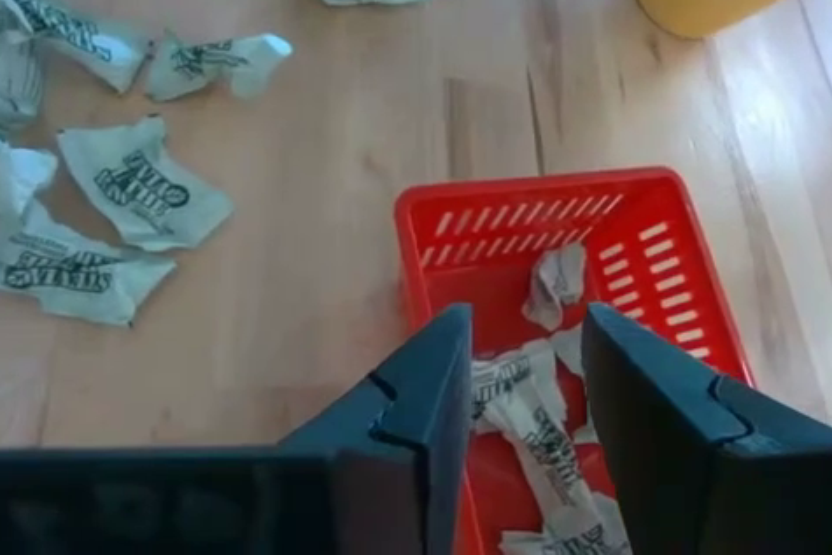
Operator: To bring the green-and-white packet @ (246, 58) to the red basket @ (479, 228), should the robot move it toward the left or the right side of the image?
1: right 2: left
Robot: 1: right
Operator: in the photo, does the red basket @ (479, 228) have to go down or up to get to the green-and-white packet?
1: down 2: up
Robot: 2: up
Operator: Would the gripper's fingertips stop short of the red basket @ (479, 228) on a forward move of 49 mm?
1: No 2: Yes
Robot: 2: Yes
